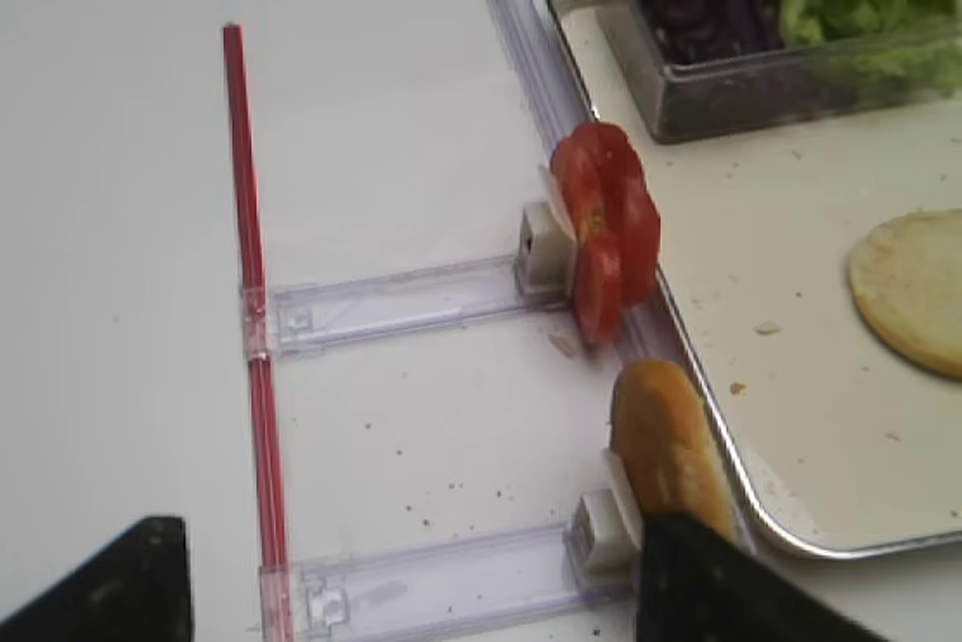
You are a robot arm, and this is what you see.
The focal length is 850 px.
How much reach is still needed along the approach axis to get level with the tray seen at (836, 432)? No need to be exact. ~9 in
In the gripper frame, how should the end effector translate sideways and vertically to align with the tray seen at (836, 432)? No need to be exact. Right 7 in / down 3 in
